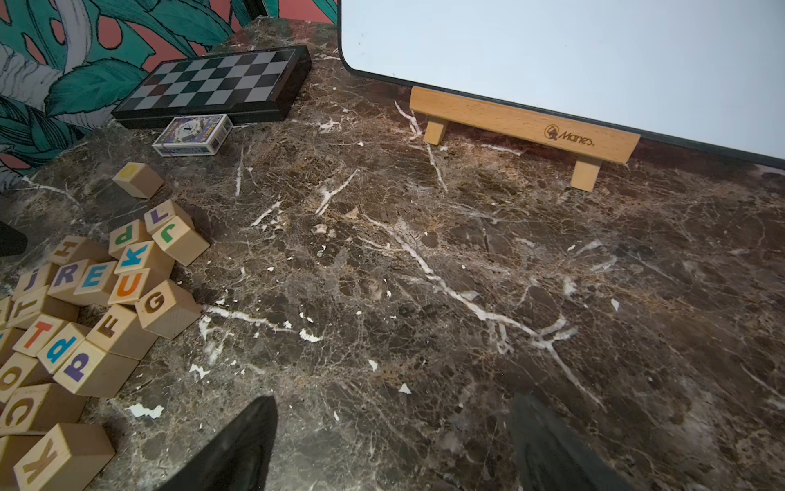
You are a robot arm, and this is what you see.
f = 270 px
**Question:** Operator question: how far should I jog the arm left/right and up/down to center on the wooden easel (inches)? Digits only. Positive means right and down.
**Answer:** 6.6, -2.5

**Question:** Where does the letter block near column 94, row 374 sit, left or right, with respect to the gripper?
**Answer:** left

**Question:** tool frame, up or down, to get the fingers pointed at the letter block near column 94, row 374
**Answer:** down

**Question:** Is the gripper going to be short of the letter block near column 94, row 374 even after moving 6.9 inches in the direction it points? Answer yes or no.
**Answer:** No.

